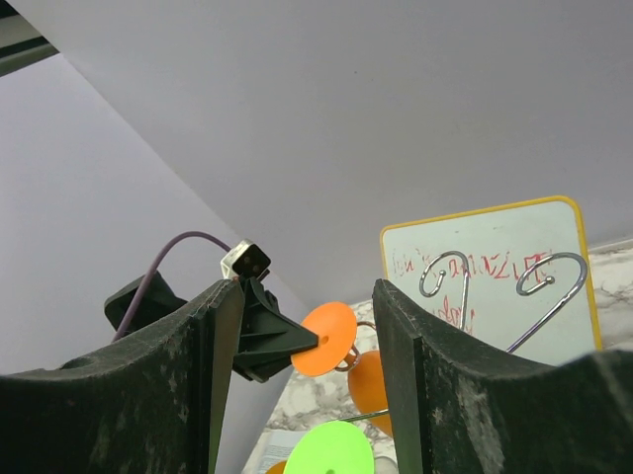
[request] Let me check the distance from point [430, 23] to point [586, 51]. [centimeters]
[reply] Point [430, 23] and point [586, 51] are 21.2 cm apart.
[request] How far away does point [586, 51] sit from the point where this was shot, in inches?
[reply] Point [586, 51] lies at roughly 20.4 in from the camera.
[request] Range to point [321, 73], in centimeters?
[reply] Relative to the camera, point [321, 73] sits at a depth of 67.4 cm.
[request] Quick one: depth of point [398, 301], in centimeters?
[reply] The range from the camera to point [398, 301] is 11.5 cm.
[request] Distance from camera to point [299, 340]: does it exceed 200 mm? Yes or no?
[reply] Yes.
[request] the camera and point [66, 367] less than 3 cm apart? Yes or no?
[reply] No.
